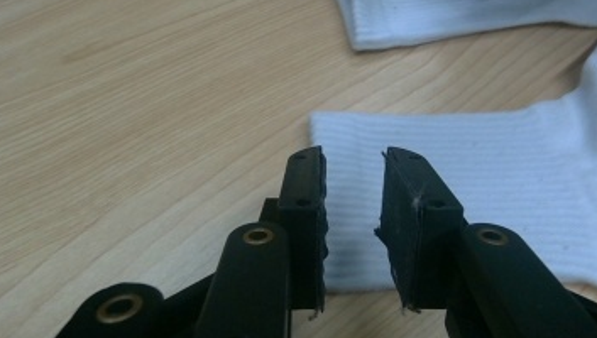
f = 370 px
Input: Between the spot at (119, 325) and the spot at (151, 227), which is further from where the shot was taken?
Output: spot at (151, 227)
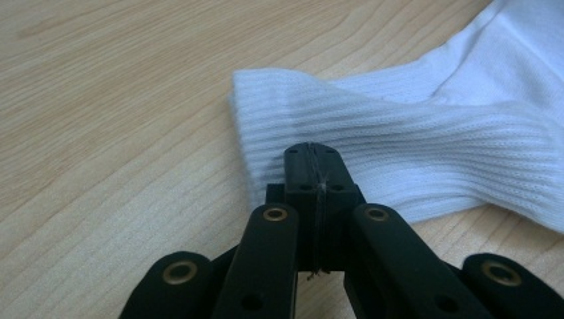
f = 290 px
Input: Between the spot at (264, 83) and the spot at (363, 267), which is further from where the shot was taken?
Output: spot at (264, 83)
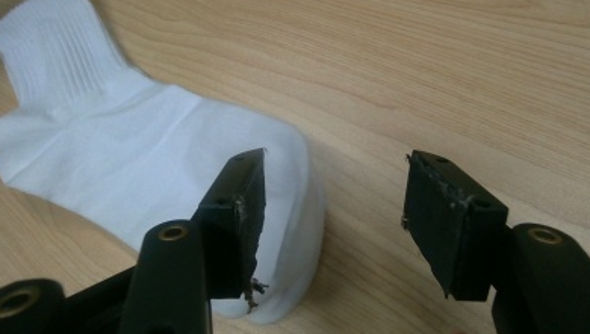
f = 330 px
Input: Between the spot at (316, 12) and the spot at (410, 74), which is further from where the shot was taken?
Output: spot at (316, 12)
